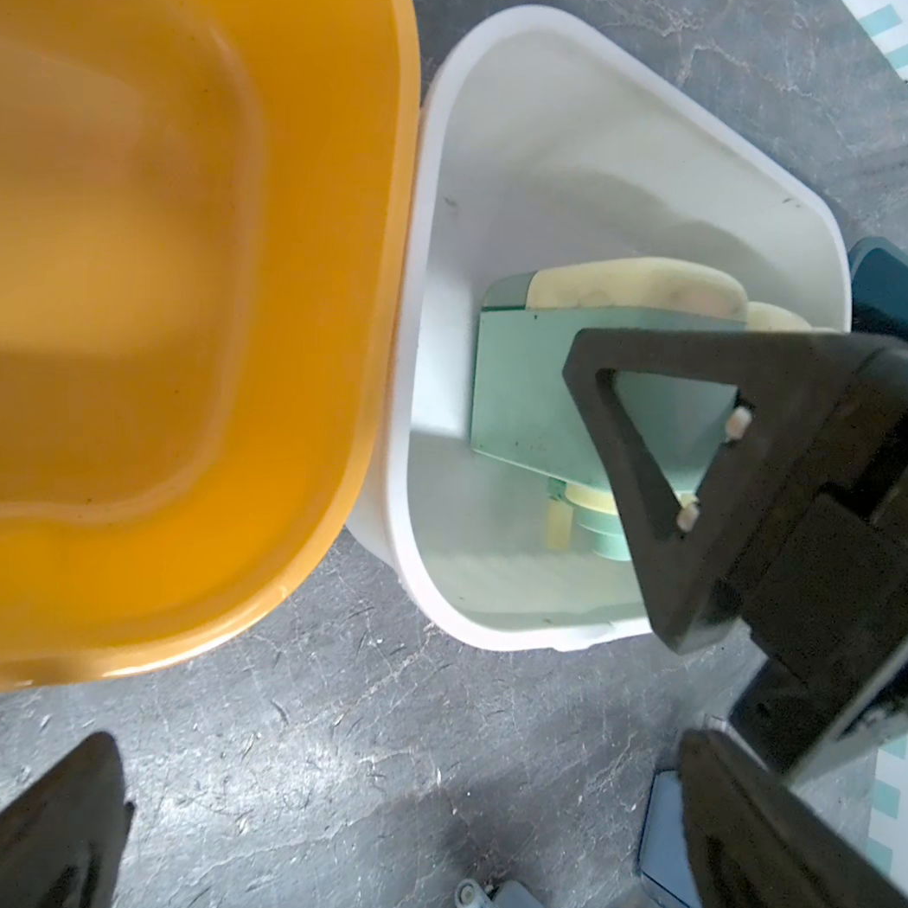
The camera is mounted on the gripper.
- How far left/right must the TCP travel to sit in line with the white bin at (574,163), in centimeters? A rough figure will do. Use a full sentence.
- The arm's lateral step to align the jaws with the white bin at (574,163) is 7 cm to the right.
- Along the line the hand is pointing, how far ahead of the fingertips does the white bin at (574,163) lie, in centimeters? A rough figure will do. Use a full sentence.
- For the fingertips to be even with the white bin at (574,163), the arm must advance 17 cm.
